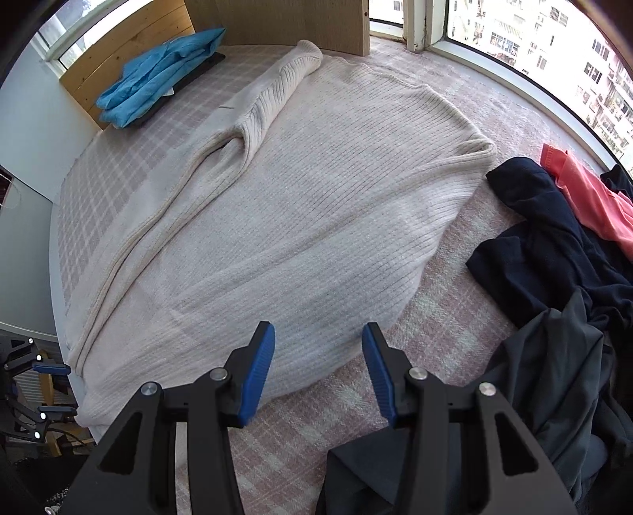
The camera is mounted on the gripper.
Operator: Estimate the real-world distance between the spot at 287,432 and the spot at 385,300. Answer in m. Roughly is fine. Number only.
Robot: 0.12
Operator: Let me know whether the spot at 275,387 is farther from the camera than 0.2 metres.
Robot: no
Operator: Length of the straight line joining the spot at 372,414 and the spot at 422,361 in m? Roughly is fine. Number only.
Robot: 0.05
